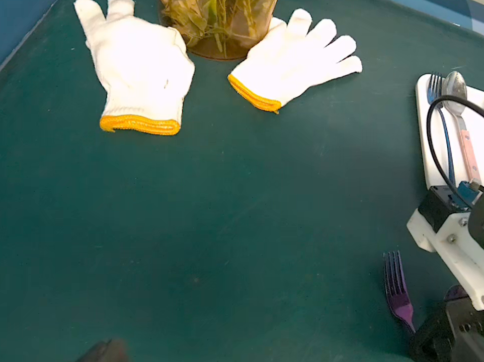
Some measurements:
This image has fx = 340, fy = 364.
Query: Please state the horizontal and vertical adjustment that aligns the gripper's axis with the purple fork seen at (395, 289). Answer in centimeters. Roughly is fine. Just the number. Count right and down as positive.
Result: (+10, +18)
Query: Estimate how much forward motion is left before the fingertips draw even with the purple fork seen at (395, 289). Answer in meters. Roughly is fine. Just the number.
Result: 0.17
